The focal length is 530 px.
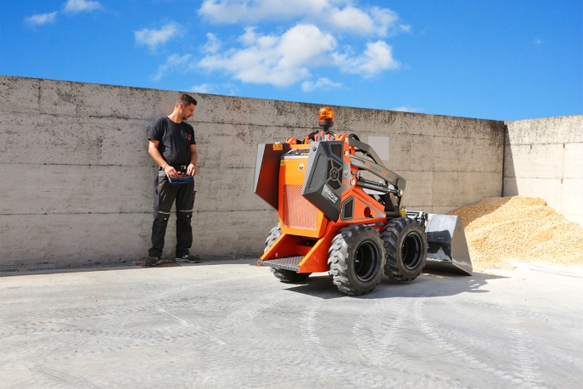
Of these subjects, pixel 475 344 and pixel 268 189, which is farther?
pixel 268 189

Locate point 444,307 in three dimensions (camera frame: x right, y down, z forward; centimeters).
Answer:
(150, 111, 521)

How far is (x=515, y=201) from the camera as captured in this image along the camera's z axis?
1097cm

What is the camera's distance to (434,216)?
7.16 meters

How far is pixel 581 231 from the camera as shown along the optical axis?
957cm

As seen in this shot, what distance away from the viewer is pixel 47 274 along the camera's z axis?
657 centimetres

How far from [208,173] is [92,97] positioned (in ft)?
6.39

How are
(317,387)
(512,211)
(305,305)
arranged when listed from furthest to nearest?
1. (512,211)
2. (305,305)
3. (317,387)

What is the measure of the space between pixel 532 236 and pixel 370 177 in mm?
3111

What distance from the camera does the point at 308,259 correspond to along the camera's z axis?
5.55 meters

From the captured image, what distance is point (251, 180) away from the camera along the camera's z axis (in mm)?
8359

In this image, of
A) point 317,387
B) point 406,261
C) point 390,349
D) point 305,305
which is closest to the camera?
point 317,387

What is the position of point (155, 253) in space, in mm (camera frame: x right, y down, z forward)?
(-1891, 821, 7383)

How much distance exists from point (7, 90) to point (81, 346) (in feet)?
14.4

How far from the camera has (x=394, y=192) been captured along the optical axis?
6785mm

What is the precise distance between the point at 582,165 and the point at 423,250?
5.62m

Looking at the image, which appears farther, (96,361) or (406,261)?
(406,261)

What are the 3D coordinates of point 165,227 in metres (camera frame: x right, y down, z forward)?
(-1.77, 0.46, 7.47)

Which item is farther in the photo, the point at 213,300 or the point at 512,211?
the point at 512,211

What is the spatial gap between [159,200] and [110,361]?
157 inches

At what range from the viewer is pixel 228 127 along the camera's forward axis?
8195mm

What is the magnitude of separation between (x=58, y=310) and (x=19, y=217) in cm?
263

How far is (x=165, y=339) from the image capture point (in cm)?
403
